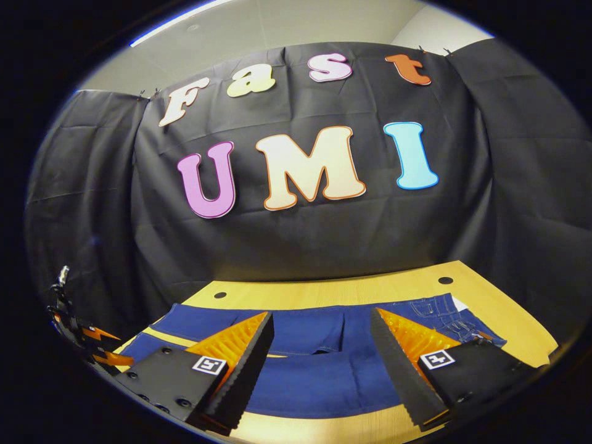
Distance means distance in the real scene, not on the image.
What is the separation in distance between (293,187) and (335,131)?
0.923ft

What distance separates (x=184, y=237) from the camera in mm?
796

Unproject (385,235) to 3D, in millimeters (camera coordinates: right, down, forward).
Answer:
(329, 57, 678)

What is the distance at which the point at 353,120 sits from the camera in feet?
2.082

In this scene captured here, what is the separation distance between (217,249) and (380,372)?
0.751m

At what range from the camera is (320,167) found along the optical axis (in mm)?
672

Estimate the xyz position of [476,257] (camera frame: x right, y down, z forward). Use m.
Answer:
(0.836, 0.185, 0.626)

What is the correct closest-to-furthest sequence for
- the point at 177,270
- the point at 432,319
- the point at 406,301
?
the point at 432,319, the point at 406,301, the point at 177,270

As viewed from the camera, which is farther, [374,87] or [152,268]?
[152,268]

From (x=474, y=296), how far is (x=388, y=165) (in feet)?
1.934

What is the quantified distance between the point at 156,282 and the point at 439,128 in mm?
1585

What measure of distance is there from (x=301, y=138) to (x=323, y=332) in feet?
2.318

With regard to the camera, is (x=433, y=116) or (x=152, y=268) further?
(x=152, y=268)

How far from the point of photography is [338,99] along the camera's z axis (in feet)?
2.078

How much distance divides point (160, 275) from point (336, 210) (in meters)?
0.958

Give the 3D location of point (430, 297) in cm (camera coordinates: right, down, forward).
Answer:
(39.3, 25.7, 45.4)

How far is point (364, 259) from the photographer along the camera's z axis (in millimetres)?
710

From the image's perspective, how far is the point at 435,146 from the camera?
588 millimetres

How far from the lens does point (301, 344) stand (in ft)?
1.319

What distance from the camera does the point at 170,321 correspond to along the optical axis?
0.531 metres

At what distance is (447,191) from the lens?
60.6 centimetres

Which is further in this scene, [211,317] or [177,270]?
[177,270]

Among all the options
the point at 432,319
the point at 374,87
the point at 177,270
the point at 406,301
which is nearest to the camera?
the point at 432,319
